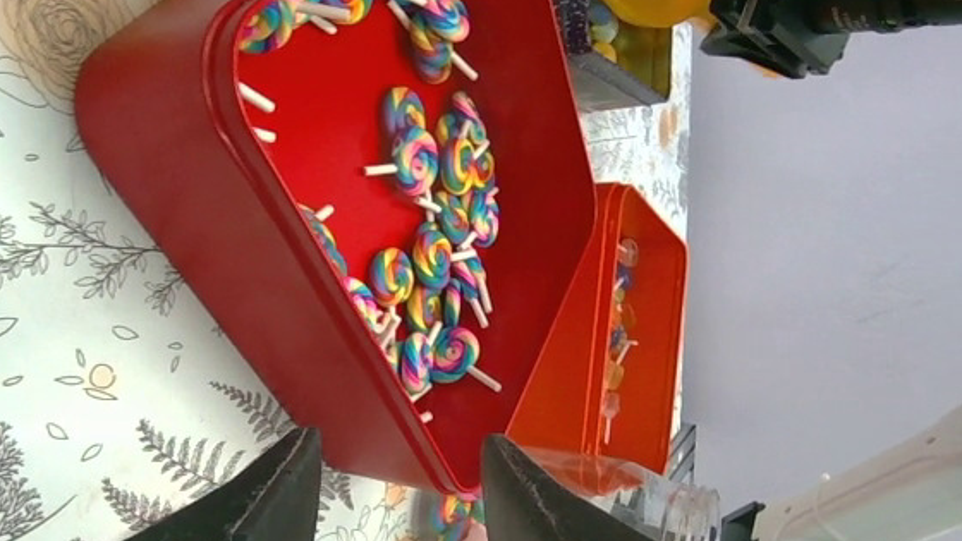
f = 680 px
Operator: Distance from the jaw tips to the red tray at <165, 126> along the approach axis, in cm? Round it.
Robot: 6
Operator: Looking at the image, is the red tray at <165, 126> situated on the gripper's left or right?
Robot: left
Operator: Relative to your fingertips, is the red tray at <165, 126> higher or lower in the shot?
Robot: higher
